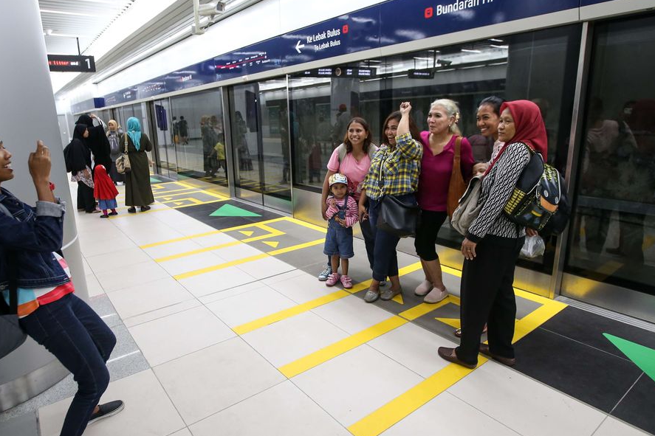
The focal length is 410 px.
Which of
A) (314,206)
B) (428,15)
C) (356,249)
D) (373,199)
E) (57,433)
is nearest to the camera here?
(57,433)

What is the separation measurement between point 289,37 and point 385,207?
4.11 m

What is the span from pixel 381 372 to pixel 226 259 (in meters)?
2.79

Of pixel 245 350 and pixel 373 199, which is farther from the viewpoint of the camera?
pixel 373 199

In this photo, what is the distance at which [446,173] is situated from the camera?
11.2ft

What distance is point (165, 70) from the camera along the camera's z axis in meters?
10.7

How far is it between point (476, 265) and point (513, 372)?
2.67 ft

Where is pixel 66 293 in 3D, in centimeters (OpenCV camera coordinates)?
(-122, 36, 181)

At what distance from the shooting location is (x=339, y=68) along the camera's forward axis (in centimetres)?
572

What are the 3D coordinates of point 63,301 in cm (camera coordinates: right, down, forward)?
(-122, 38, 178)

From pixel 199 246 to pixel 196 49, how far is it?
5636mm

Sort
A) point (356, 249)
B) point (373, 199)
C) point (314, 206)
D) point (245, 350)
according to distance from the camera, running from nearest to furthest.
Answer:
point (245, 350) < point (373, 199) < point (356, 249) < point (314, 206)

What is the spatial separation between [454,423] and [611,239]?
242cm

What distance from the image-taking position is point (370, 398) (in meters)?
2.55

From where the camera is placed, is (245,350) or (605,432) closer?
(605,432)

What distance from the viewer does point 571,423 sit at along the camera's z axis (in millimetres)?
2413

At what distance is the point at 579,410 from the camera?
8.25 ft

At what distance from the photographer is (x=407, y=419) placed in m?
2.38

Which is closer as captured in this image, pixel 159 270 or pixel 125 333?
pixel 125 333

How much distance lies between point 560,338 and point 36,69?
13.9 feet

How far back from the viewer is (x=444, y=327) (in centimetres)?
341

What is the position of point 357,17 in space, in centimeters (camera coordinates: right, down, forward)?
(36, -253, 518)

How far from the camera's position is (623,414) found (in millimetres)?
2496
